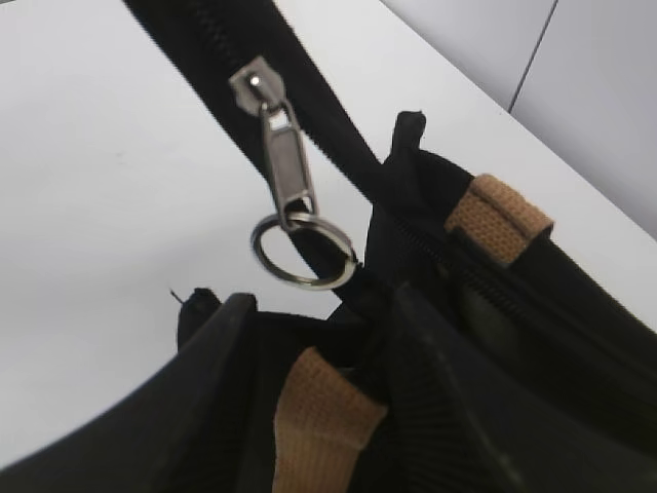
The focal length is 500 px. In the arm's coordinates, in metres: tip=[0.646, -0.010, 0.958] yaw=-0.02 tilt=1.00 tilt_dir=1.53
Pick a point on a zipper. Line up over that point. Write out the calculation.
Zipper: at (222, 62)
Going straight down, the gripper lands at: (324, 346)
Offset right in the image ≈ -0.021 m
Offset up in the image ≈ 0.028 m
Image right, in the arm's axes = (cos(yaw), sin(yaw)) = (cos(-0.02), sin(-0.02)) = (1.000, -0.020)
Image up, in the arm's axes = (-sin(yaw), cos(yaw)) = (0.020, 1.000)
Move = offset right × image right + offset up × image up = -0.021 × (1.000, -0.020) + 0.028 × (0.020, 1.000) = (-0.020, 0.028) m
Target = tip + move = (0.646, -0.010) + (-0.020, 0.028) = (0.626, 0.018) m
Distance to move = √((-0.020)² + 0.028²) = 0.034 m
Lined up already (within 0.02 m)? 0.034 ≥ 0.02, so no
